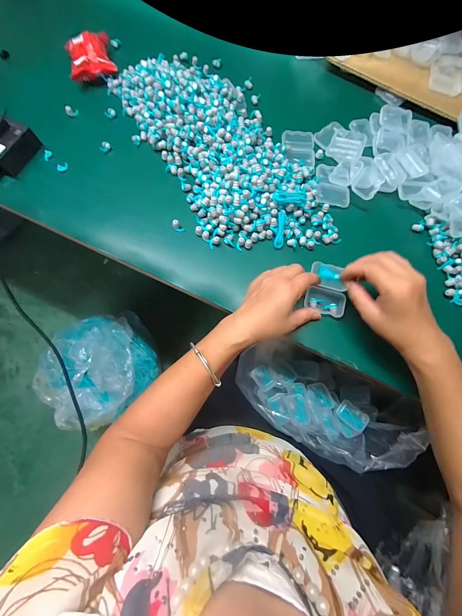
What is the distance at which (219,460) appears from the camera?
1.082 ft

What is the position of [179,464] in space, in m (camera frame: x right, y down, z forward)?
(-0.072, 0.220, 0.344)

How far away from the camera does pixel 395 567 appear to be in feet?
1.94

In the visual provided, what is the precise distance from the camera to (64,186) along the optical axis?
1.316 ft

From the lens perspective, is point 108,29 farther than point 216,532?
Yes

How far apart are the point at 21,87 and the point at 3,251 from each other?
0.70 m

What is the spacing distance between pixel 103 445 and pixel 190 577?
0.16 metres

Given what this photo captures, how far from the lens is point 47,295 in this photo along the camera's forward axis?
139.5 centimetres

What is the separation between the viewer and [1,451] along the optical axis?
980 mm

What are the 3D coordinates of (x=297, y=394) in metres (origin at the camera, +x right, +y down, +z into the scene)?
(0.128, 0.167, 0.470)

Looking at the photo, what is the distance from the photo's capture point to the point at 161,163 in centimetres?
42.0

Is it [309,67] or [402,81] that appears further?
[309,67]

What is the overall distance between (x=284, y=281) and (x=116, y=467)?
0.27 meters

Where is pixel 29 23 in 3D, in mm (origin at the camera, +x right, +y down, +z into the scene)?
(-518, -733, 630)

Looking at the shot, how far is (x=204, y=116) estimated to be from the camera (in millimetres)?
384

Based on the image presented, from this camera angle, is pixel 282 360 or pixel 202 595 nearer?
pixel 202 595

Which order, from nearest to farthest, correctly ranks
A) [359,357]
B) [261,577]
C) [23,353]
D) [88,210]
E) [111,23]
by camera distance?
[261,577] → [359,357] → [88,210] → [111,23] → [23,353]

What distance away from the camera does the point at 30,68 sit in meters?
0.68

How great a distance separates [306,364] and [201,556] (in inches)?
14.08

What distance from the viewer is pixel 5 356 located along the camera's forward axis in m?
1.08

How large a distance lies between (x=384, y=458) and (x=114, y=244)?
55.6 centimetres

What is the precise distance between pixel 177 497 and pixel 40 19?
3.632 feet

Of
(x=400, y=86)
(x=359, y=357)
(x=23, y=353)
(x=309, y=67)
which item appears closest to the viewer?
(x=359, y=357)
